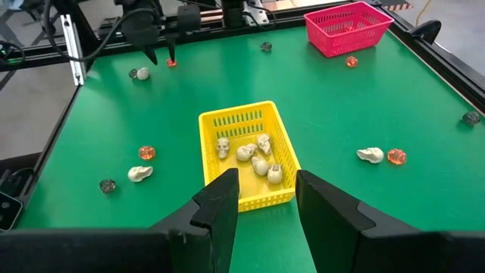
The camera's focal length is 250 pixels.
Is the separation between the yellow tray at (227, 121) and the tool tip below 50 centimetres? (Y/N)
Y
